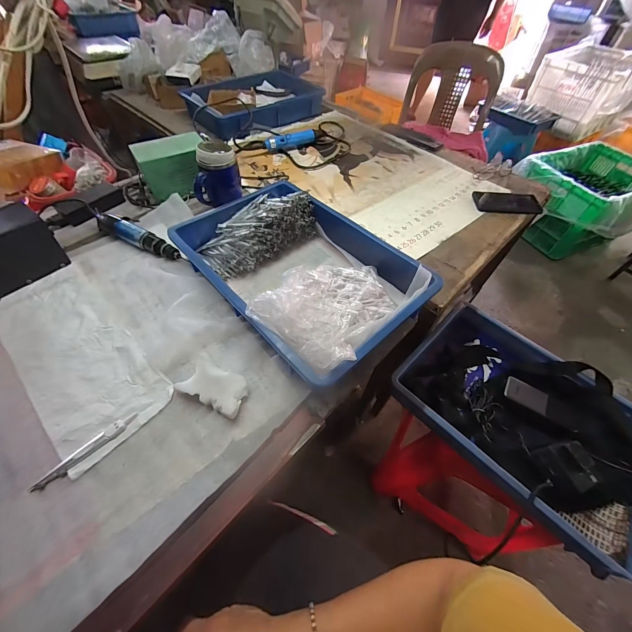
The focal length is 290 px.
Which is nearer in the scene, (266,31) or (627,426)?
(627,426)

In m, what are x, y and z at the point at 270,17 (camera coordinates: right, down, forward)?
(-0.164, -1.073, 1.033)

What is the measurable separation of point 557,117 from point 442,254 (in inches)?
67.47

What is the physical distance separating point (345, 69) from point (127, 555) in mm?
2775

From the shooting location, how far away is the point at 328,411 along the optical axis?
0.415m

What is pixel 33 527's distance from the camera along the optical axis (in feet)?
1.061

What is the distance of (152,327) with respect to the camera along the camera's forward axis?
485 mm

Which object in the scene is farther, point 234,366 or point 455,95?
point 455,95

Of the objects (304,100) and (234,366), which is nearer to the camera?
(234,366)

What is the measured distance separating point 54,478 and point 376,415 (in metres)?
0.852

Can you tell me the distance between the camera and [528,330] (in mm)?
1208

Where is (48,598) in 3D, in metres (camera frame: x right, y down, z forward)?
(-0.267, 0.282, 0.287)

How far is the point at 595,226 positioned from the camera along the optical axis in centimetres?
128.7

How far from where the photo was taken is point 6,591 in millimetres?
291

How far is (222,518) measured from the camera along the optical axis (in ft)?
1.092

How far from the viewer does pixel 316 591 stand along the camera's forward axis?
377 mm

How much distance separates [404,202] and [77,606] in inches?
34.03

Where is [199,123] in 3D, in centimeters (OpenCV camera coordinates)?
(-35.2, -58.3, 87.0)

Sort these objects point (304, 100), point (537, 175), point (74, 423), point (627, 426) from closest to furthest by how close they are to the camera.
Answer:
point (74, 423) < point (627, 426) < point (304, 100) < point (537, 175)

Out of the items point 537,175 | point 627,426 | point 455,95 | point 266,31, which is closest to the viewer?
point 627,426

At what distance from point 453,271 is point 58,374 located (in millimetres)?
710

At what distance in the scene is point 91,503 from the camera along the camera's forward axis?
339 mm

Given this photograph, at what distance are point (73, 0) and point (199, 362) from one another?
1.775 meters
